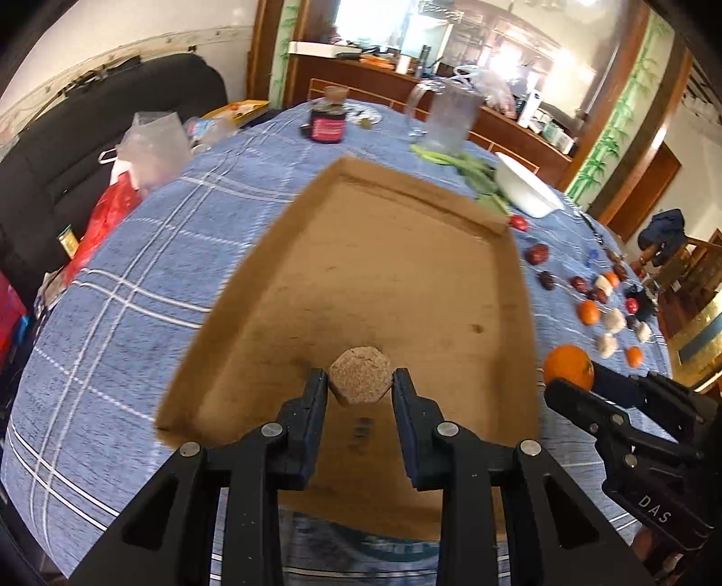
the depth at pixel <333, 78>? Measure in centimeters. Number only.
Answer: 83.6
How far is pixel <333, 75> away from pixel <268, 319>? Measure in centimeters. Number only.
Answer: 112.5
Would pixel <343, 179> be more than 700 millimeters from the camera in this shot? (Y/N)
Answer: N.
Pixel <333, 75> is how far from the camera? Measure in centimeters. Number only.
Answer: 82.6
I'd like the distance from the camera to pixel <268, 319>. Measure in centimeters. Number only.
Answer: 18.2
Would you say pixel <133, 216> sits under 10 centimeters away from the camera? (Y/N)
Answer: N.
